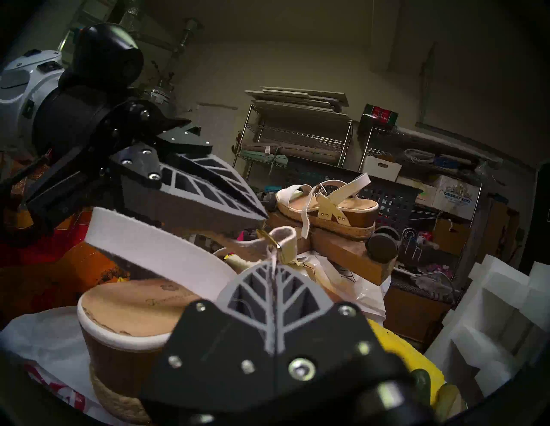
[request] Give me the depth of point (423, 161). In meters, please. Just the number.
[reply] 1.85
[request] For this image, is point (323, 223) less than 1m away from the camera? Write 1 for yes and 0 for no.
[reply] 1
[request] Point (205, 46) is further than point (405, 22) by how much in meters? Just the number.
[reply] 1.51
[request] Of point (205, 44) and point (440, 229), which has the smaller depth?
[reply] point (440, 229)
